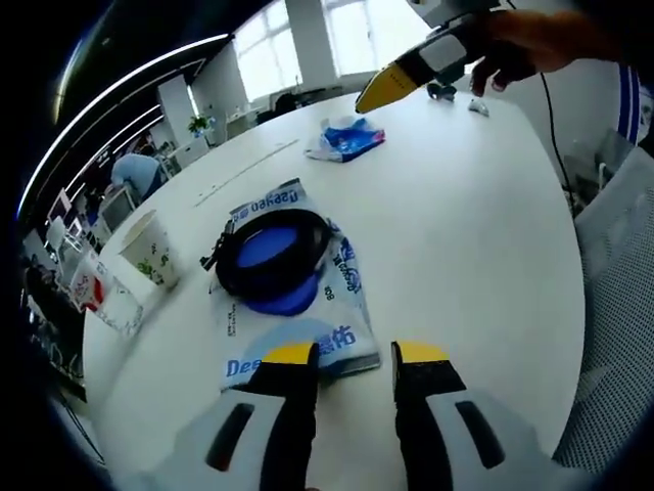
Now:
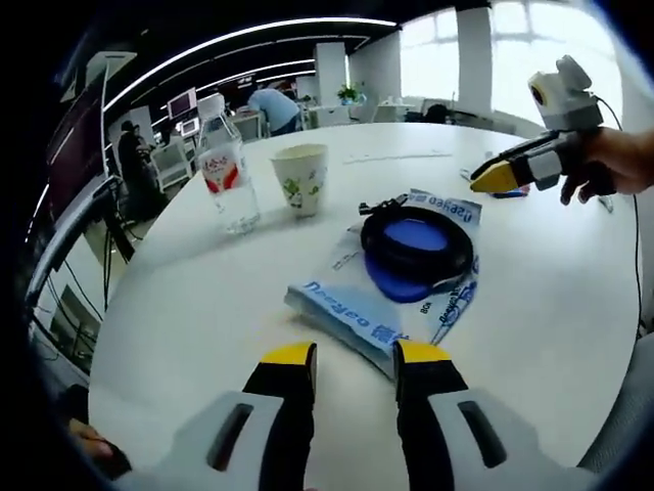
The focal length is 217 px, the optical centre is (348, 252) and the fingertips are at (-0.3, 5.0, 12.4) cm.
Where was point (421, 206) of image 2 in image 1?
[248, 219]
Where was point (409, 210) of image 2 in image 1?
[242, 231]
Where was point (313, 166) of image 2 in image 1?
[151, 238]
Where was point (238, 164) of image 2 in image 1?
[97, 274]
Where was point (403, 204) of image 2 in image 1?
[233, 230]
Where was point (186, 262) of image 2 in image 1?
[118, 383]
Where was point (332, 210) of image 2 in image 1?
[190, 265]
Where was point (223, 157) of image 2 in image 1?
[83, 275]
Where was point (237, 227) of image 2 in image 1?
[132, 328]
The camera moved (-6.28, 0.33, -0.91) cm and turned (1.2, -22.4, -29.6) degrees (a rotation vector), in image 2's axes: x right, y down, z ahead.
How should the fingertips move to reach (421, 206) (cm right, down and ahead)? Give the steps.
In image 1: (248, 219)
Lens distortion: too large to triangulate
Depth ≈ 23.7 cm
Right of the camera ≈ 8.4 cm
Down from the camera ≈ -5.3 cm
Offset = (right, down, depth) - fingertips = (8.4, -5.3, 23.7) - (-0.3, 5.0, 12.4) = (8.7, -10.3, 11.3) cm
Would the fingertips close on that exact spot? no
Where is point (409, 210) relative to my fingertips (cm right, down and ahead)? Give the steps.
In image 1: (242, 231)
Lens distortion: too large to triangulate
Depth ≈ 22.7 cm
Right of the camera ≈ 6.6 cm
Down from the camera ≈ -4.6 cm
Offset = (right, down, depth) - fingertips = (6.6, -4.6, 22.7) - (-0.3, 5.0, 12.4) = (6.9, -9.6, 10.3) cm
Would the fingertips close on that exact spot? no
